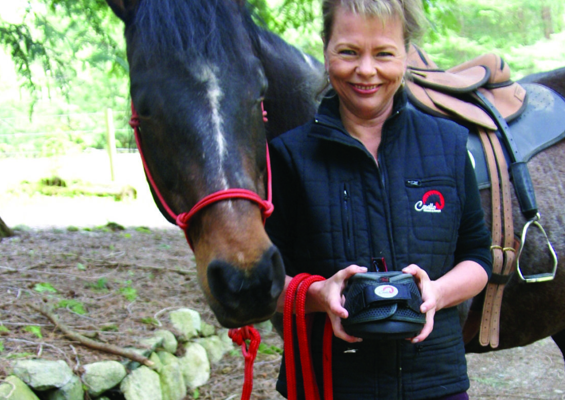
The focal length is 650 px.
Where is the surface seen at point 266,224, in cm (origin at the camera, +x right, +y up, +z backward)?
(-4, -6, -154)

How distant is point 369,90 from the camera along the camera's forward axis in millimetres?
1479

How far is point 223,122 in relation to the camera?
142cm

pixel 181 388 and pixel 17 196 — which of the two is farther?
pixel 17 196

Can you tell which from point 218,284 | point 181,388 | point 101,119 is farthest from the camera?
point 101,119

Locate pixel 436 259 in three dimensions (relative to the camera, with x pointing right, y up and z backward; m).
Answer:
(0.35, -0.13, -1.47)

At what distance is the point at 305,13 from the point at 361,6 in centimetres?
439

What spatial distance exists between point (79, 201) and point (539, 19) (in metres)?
12.1

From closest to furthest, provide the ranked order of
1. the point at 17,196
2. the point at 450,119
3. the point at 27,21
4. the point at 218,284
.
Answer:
1. the point at 218,284
2. the point at 450,119
3. the point at 27,21
4. the point at 17,196

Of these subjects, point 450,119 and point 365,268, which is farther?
point 450,119

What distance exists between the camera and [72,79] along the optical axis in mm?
4933

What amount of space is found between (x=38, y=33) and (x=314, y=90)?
4769mm

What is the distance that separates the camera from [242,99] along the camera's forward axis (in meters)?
1.49

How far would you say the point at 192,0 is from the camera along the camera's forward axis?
1570mm

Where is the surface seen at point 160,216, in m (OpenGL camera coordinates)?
(-1.63, -0.22, -8.73)

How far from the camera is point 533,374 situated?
4483mm

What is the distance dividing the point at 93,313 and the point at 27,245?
5.82ft

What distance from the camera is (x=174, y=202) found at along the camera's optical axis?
150 cm

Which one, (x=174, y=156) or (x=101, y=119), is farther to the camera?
(x=101, y=119)

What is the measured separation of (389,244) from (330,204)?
0.52 feet

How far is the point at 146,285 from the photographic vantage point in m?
4.90

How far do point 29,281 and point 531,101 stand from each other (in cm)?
336

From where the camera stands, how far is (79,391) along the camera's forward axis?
3.29 meters
